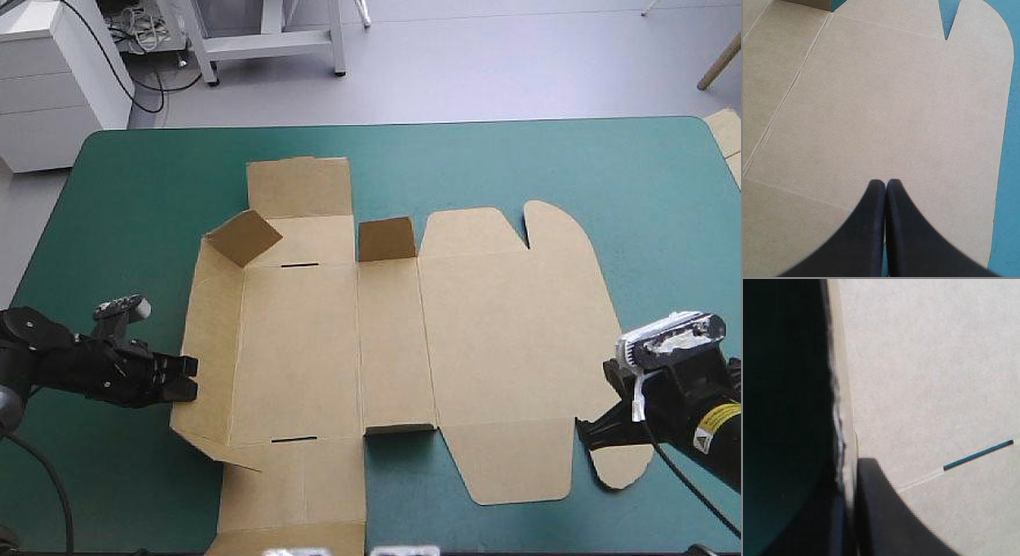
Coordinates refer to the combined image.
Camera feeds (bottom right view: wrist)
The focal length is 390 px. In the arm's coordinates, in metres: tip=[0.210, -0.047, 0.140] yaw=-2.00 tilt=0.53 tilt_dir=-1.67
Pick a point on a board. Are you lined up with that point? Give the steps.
Board: pixel (953, 358)
Spot straight below the gripper: (790, 439)
Gap right in the picture ≈ 0.104 m
Gap up in the picture ≈ 0.026 m
Picture right, in the arm's axes = (cos(yaw), sin(yaw)) = (cos(-2.00), sin(-2.00)) = (-0.416, -0.909)
Picture up, in the arm's axes = (-sin(yaw), cos(yaw)) = (0.909, -0.416)
Move = gap right × picture right + gap up × picture up = 0.104 × (-0.416, -0.909) + 0.026 × (0.909, -0.416) = (-0.020, -0.105) m
New position = tip + move = (0.210, -0.047) + (-0.020, -0.105) = (0.190, -0.152) m
Distance to move = √((-0.020)² + (-0.105)²) = 0.107 m
Lined up (within 0.02 m)? 0.107 ≥ 0.02, so no
